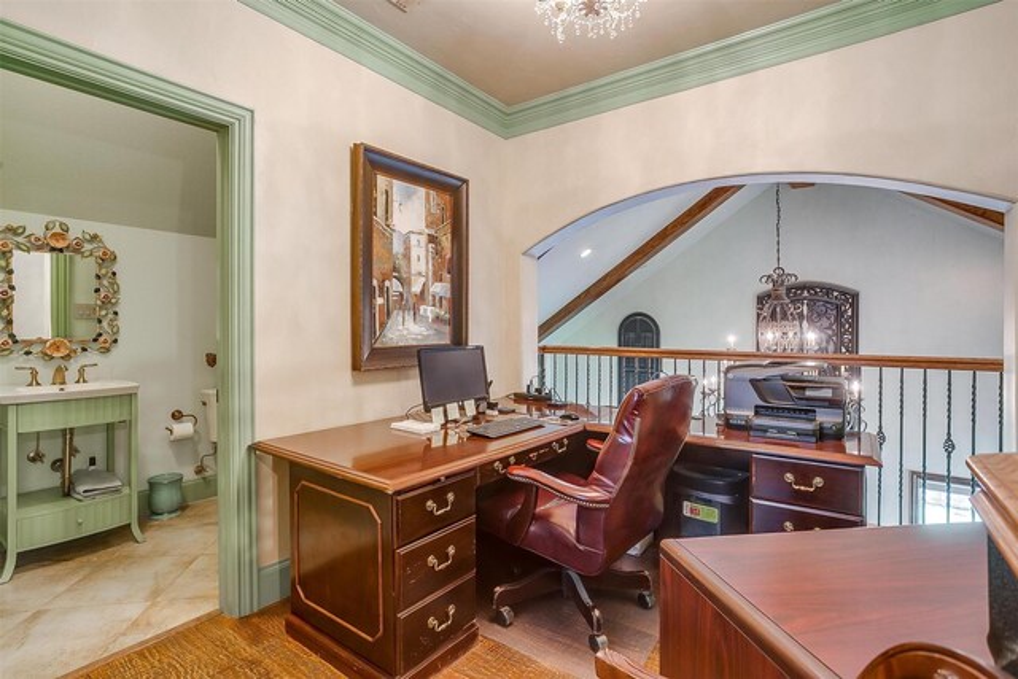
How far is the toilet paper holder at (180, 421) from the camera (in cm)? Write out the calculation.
Opposite edges: (165, 427), (196, 427)
True size ≈ 22.5 cm
Apparent size = 196 - 165 = 31 px
Focal length ≈ 480 px
Distance = focal length · true size / apparent size = 480 · 22.5 / 31 = 348.4 cm
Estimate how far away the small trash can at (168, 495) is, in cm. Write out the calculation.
Opposite edges: (165, 472), (165, 517)
True size ≈ 30.5 cm
Apparent size = 517 - 472 = 45 px
Distance = focal length · true size / apparent size = 480 · 30.5 / 45 = 325.3 cm
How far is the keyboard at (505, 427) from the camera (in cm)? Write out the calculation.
Opposite edges: (469, 434), (540, 420)
True size ≈ 36.0 cm
Apparent size = √((540 - 469)² + (434 - 420)²) = 72 px
Distance = focal length · true size / apparent size = 480 · 36.0 / 72 = 240.0 cm
